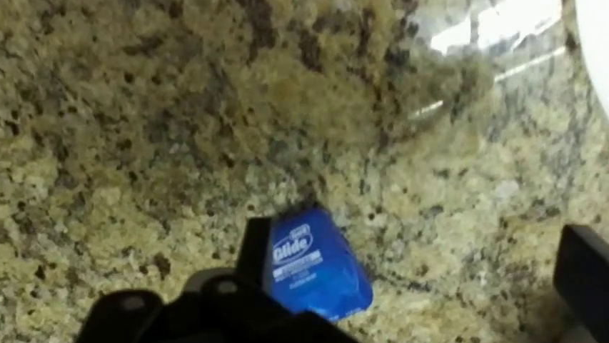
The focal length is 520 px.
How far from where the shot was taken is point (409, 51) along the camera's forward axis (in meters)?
0.219

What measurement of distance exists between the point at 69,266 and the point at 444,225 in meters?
0.191

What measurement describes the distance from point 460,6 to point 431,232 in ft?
0.341

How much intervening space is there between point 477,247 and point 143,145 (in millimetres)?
166

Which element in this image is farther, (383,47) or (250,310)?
(383,47)

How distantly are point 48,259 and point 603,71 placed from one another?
0.277 m

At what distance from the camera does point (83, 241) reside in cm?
26.7

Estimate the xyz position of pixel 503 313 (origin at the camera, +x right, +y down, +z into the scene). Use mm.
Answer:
(102, 73, 265)

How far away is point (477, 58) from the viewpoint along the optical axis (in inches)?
8.58

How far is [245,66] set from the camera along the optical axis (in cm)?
22.7

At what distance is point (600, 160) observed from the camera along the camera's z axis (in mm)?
230

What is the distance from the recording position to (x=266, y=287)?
128mm

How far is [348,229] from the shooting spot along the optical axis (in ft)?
0.831

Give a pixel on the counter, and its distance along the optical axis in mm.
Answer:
(81, 98), 239 mm

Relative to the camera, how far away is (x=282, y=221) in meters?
0.253

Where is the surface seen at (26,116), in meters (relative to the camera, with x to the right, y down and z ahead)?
(-0.126, -0.025, 0.244)

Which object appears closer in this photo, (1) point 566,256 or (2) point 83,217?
(1) point 566,256
